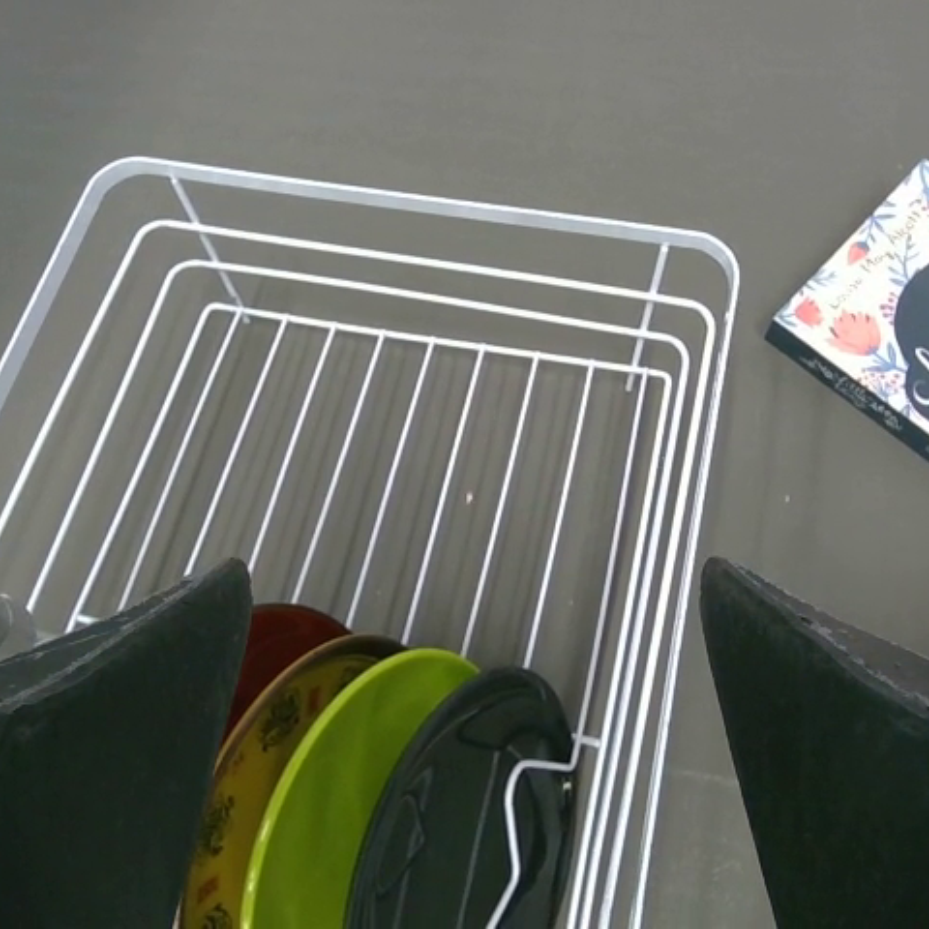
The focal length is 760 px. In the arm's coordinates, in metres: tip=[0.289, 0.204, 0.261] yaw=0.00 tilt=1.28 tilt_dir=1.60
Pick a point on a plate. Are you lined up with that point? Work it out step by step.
Plate: at (324, 802)
Where the gripper would land if lowered straight down: (517, 682)
Gap right in the picture: about -0.064 m
Gap up in the picture: about -0.043 m
Picture right, in the arm's axes = (cos(yaw), sin(yaw)) = (cos(0.00), sin(0.00)) = (1.000, 0.000)
Picture up, in the arm's axes = (-sin(yaw), cos(yaw)) = (0.000, 1.000)
Move = gap right * picture right + gap up * picture up = -0.064 * (1.000, 0.000) + (-0.043) * (0.000, 1.000) = (-0.064, -0.043) m
Goal = tip + move = (0.289, 0.204) + (-0.064, -0.043) = (0.225, 0.161) m
Length of the move = sqrt((-0.064)^2 + (-0.043)^2) = 0.077 m
Lined up (within 0.02 m)? 0.077 >= 0.02, so no
